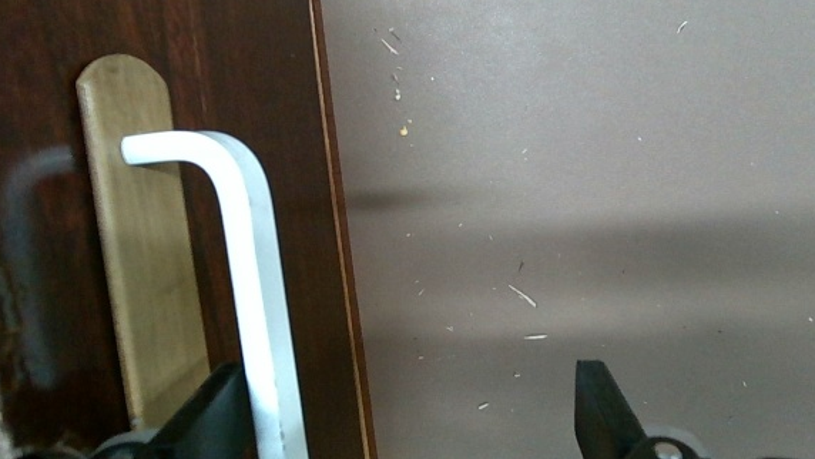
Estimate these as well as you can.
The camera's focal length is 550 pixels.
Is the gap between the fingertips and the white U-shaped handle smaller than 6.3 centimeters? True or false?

false

